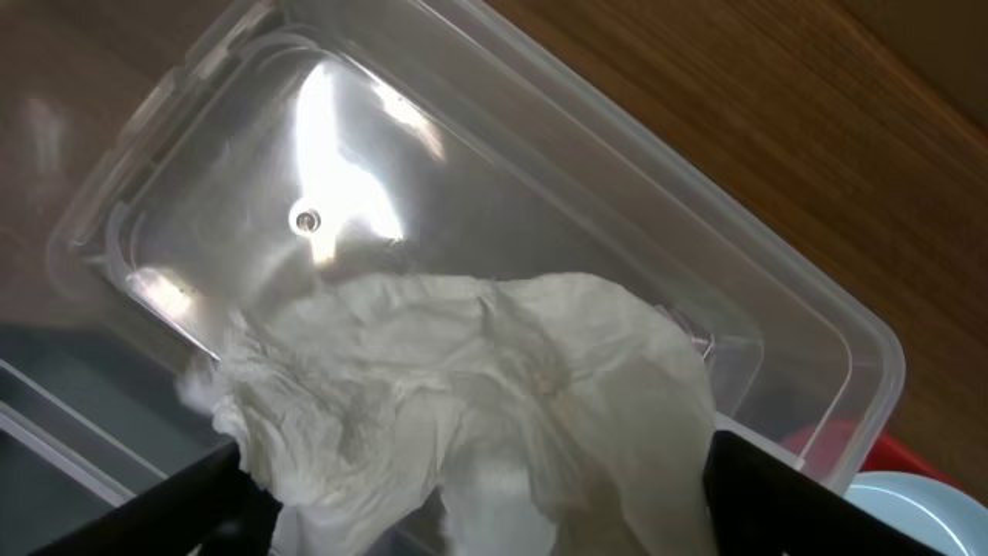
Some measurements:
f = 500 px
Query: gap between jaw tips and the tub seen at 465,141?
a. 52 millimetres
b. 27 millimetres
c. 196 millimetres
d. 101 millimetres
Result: c.
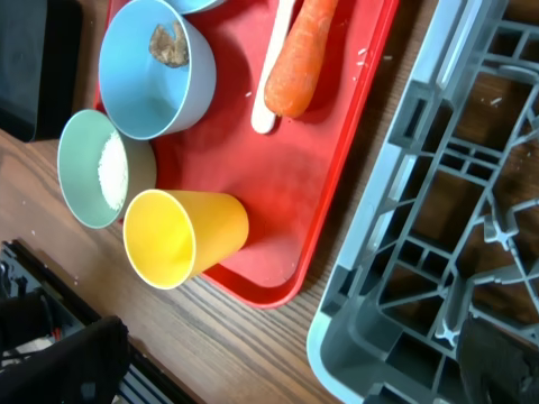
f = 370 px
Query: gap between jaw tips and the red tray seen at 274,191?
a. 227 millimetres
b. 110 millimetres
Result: a.
